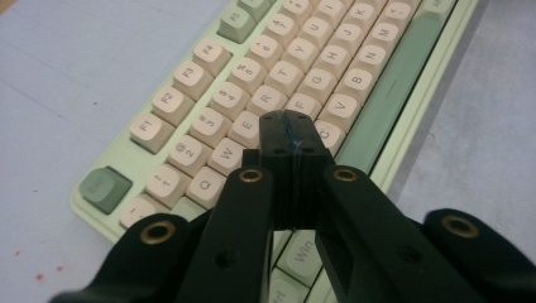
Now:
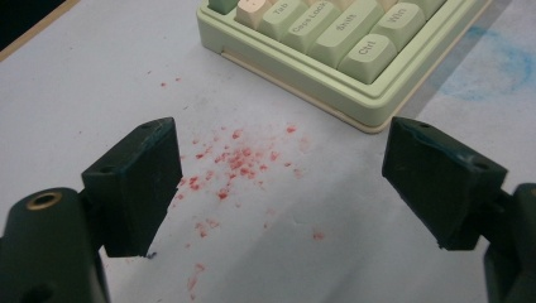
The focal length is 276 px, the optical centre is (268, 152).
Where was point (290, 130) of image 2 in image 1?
out of view
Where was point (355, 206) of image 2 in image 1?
out of view
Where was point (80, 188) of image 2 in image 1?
out of view
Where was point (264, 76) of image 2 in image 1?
hidden
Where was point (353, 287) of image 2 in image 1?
out of view
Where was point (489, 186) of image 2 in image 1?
on the gripper
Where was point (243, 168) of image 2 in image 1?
out of view
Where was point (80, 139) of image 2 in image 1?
out of view
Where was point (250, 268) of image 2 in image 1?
out of view
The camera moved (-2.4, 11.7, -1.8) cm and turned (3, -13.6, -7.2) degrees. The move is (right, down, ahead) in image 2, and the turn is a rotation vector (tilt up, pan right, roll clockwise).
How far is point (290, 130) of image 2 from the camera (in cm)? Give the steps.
In image 1: out of view, so can't triangulate
Estimated depth ≈ 15.0 cm
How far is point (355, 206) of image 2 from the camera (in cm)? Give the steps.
In image 1: out of view, so can't triangulate
Estimated depth ≈ 12.1 cm
